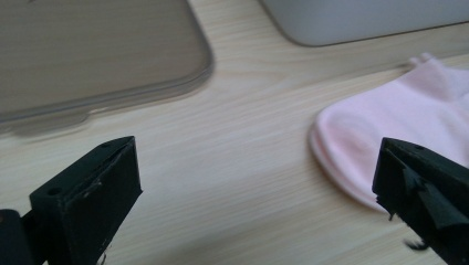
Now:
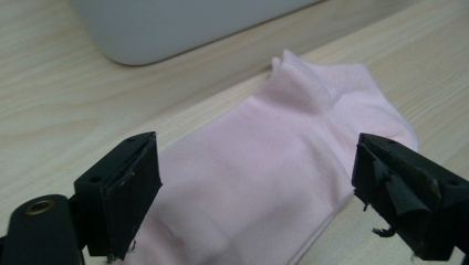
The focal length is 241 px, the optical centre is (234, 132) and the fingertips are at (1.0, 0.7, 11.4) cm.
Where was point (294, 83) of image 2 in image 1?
[436, 74]
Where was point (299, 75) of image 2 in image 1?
[440, 70]
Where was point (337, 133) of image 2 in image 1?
[466, 117]
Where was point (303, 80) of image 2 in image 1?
[443, 74]
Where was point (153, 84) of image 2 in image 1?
[318, 60]
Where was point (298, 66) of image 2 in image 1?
[438, 64]
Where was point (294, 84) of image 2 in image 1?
[436, 75]
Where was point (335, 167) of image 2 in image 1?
[466, 139]
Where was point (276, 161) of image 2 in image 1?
[418, 126]
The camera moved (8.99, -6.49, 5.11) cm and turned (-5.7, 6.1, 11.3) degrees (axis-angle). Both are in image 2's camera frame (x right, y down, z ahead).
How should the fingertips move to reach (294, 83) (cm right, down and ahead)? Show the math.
Match in image 1: (436, 74)
Lens distortion: small
With the camera's turn undone = (436, 74) rotated by (5.7, -6.1, -11.3) degrees = (386, 19)
Disparity in x = 386 − 294 = 92 px
Pixels from centre = 386 − 234 = 152 px
Depth = (focal length × move right − pixels from centre × move ahead) ÷ disparity = (241 × 8.99 − 152 × 5.11) ÷ 92 = (2166.59 − 776.72) ÷ 92 = 1389.87 ÷ 92 = 15.1 cm
Right of the camera = (x − centre x) × depth ÷ focal length = (294 − 234) × 15.1 ÷ 241 = 3.8 cm
Down from the camera = (y − centre y) × depth ÷ focal length = (83 − 132) × 15.1 ÷ 241 = -3.1 cm
From the fingertips = (right, down, depth) − fingertips = (3.8, -3.1, 15.1) − (1.0, 0.7, 11.4) = (2.8, -3.8, 3.7) cm
Between the fingers? no
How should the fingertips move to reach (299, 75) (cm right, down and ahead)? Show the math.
Match in image 1: (440, 70)
Lens distortion: small
With the camera's turn undone = (440, 70) rotated by (5.7, -6.1, -11.3) degrees = (389, 14)
Disparity in x = 389 − 299 = 90 px
Pixels from centre = 389 − 234 = 155 px
Depth = (focal length × move right − pixels from centre × move ahead) ÷ disparity = (241 × 8.99 − 155 × 5.11) ÷ 90 = (2166.59 − 792.05) ÷ 90 = 1374.54 ÷ 90 = 15.3 cm
Right of the camera = (x − centre x) × depth ÷ focal length = (299 − 234) × 15.3 ÷ 241 = 4.1 cm
Down from the camera = (y − centre y) × depth ÷ focal length = (75 − 132) × 15.3 ÷ 241 = -3.6 cm
From the fingertips = (right, down, depth) − fingertips = (4.1, -3.6, 15.3) − (1.0, 0.7, 11.4) = (3.1, -4.3, 3.9) cm
Between the fingers? no
